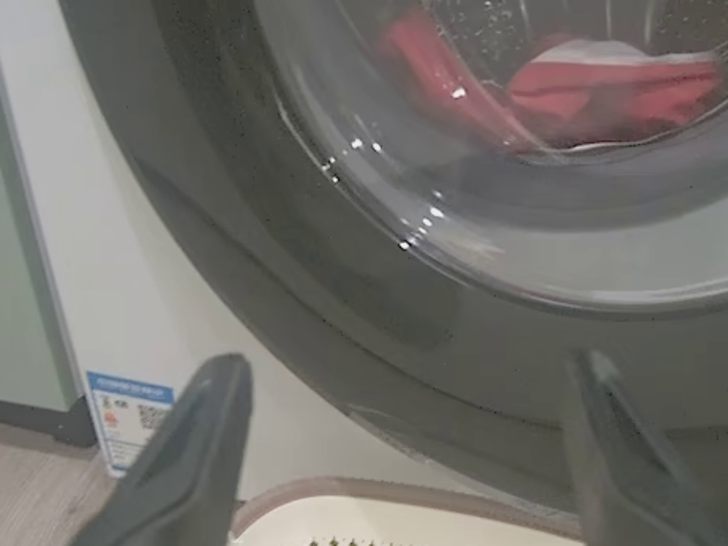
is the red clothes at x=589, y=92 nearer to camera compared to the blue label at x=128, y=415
yes

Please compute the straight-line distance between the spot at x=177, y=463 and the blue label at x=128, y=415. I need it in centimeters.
56.2 cm

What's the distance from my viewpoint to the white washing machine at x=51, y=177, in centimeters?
50.9 cm

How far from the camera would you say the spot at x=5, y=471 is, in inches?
28.9 in

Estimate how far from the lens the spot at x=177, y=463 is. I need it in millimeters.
93 mm

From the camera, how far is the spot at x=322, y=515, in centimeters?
51.2 cm

